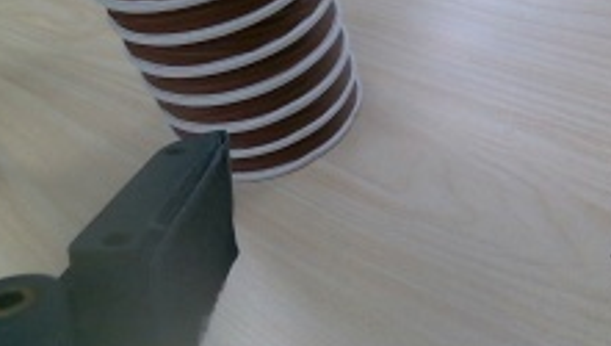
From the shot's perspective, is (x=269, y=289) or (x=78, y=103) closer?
(x=269, y=289)

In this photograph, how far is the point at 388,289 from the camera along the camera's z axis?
0.198 m

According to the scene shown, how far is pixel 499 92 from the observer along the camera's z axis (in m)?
0.250

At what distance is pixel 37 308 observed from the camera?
0.067 m

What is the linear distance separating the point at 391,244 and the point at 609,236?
7.2 centimetres

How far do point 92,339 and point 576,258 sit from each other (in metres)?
0.157

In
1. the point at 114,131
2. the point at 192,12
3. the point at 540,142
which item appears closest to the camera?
the point at 192,12

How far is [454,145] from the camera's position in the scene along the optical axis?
0.769 feet

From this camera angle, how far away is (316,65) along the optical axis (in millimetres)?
231

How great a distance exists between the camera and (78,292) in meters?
0.071

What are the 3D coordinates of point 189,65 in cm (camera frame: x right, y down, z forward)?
(-4.0, -3.8, 21.6)

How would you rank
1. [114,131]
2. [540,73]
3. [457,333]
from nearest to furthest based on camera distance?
1. [457,333]
2. [540,73]
3. [114,131]

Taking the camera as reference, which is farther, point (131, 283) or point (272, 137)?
point (272, 137)

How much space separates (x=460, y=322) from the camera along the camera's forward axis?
18.2 centimetres

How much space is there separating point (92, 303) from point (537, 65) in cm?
23.2

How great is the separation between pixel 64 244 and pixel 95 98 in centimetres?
10.4

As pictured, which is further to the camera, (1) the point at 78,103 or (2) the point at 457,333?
(1) the point at 78,103

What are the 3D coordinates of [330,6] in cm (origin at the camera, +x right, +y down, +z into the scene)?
(1.0, -6.5, 23.3)

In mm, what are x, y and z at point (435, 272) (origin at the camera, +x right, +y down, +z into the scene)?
(43, 33, 197)

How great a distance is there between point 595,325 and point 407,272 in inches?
2.36

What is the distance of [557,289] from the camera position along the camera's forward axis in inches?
7.07

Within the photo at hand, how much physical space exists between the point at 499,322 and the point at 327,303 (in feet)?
0.181

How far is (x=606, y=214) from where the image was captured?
0.630 feet
